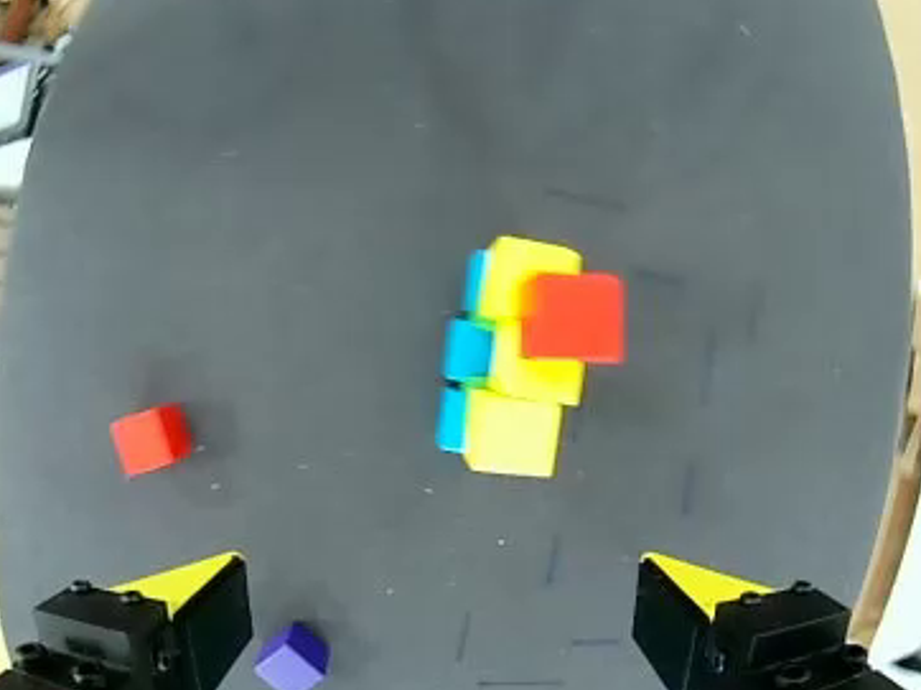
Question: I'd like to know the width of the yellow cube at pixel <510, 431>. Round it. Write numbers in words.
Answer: four centimetres

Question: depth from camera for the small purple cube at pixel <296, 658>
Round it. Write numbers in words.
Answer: twenty-six centimetres

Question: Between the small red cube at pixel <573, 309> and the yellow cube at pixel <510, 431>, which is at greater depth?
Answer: the yellow cube

